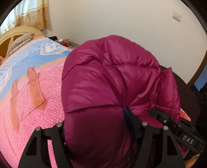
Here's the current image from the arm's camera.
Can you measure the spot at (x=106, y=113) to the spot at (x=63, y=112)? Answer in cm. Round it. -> 10 centimeters
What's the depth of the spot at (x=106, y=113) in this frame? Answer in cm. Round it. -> 9 centimeters
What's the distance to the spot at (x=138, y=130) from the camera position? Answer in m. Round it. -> 0.07 meters
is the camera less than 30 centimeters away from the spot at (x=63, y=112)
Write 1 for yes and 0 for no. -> 1
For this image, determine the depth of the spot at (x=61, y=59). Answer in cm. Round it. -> 28 centimeters
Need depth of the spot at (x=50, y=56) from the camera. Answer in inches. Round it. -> 12 inches
